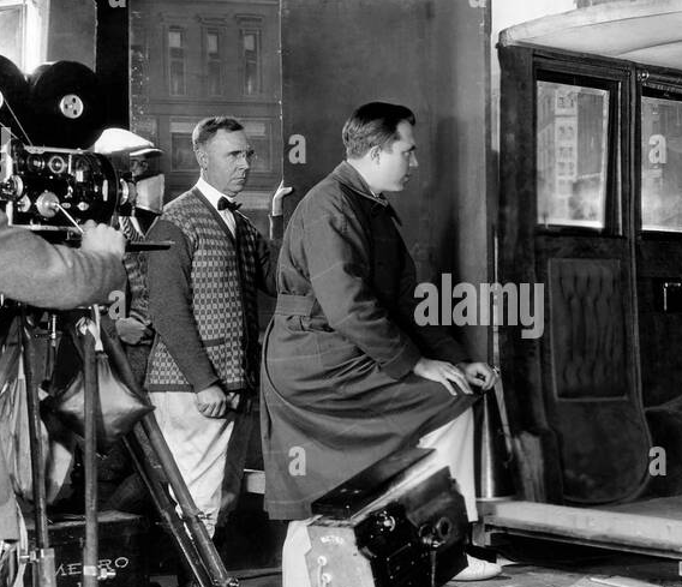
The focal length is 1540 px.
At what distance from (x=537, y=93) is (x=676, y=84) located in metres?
0.79

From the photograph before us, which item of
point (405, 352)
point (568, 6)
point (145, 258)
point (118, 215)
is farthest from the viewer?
point (568, 6)

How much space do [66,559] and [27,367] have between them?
2802 millimetres

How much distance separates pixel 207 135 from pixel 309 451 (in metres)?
1.45

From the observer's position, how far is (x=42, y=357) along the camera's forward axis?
12.4 ft

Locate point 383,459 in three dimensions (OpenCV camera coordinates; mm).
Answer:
(146, 568, 5261)

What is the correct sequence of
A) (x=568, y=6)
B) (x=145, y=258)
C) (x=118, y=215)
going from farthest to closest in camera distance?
1. (x=568, y=6)
2. (x=145, y=258)
3. (x=118, y=215)

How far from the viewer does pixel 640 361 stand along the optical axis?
6.10m

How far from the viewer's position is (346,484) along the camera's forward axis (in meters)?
4.41

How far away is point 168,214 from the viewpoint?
614 cm

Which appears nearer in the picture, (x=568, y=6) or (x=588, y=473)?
(x=588, y=473)

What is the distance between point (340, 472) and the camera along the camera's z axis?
5.36 metres

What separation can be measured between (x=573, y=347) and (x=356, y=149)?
3.81 feet

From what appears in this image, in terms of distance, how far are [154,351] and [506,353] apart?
56.7 inches

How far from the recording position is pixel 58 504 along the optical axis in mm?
6707

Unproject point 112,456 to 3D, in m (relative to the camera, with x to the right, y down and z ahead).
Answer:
(-1.00, 0.72, 6.83)

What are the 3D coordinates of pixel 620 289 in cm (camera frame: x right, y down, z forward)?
(110, -2, 599)

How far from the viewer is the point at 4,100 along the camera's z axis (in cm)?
362

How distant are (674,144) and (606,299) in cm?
76

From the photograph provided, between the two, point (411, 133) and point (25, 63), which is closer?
point (411, 133)

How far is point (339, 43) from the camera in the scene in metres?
6.80

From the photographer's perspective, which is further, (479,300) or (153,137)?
(153,137)

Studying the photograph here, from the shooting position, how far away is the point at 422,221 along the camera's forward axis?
19.9 feet
